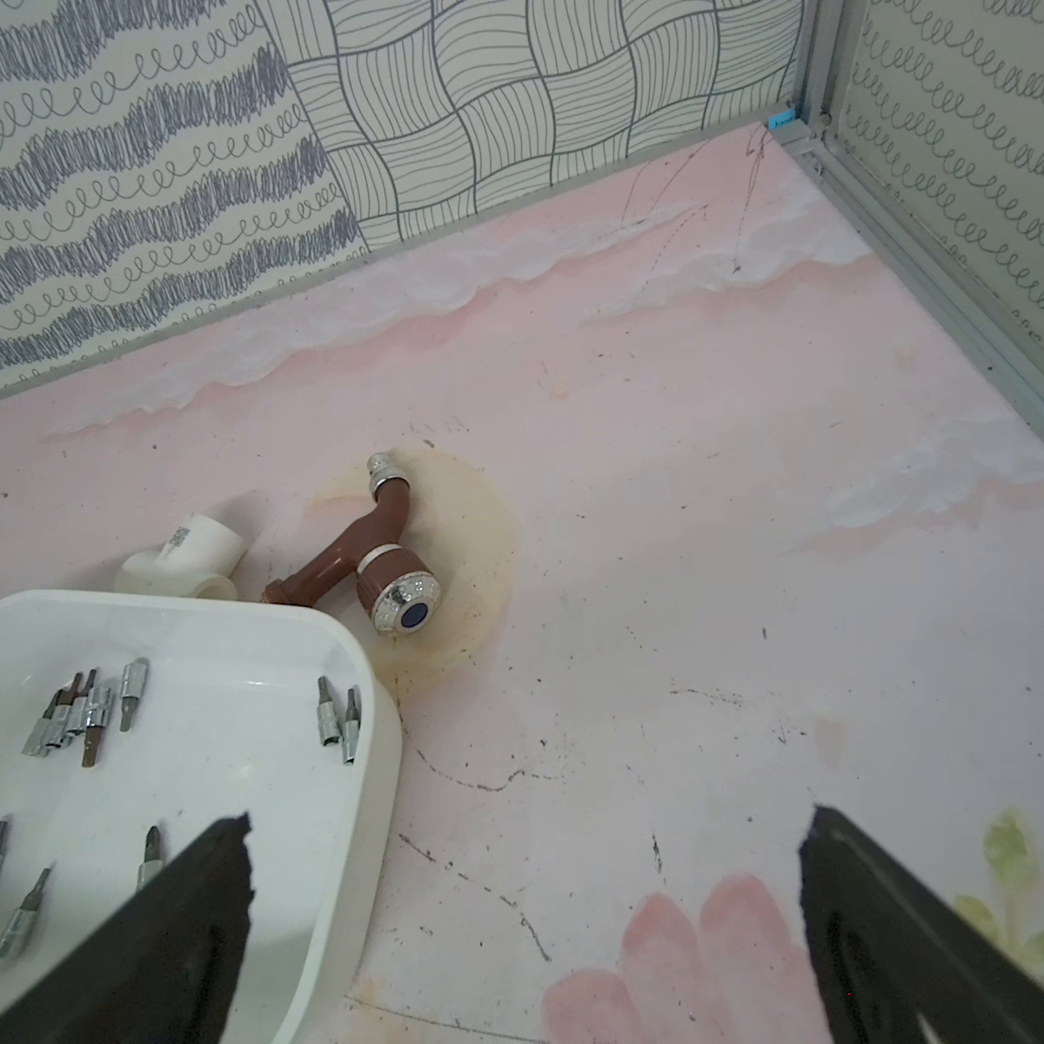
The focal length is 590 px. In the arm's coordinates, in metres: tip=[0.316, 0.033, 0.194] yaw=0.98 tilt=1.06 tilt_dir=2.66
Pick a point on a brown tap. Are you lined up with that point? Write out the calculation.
Brown tap: at (396, 581)
Where the gripper would land if lowered straight down: (607, 893)
Error right in the image: about -0.091 m
Error up in the image: about 0.122 m
Image right, in the arm's axes = (cos(yaw), sin(yaw)) = (cos(0.98), sin(0.98)) = (0.557, 0.830)
Image up, in the arm's axes = (-sin(yaw), cos(yaw)) = (-0.830, 0.557)
Move = error right * image right + error up * image up = -0.091 * (0.557, 0.830) + 0.122 * (-0.830, 0.557) = (-0.152, -0.008) m
New position = tip + move = (0.316, 0.033) + (-0.152, -0.008) = (0.164, 0.025) m
Distance to move = sqrt((-0.152)^2 + (-0.008)^2) = 0.152 m
Lined up (within 0.02 m)? 0.152 >= 0.02, so no
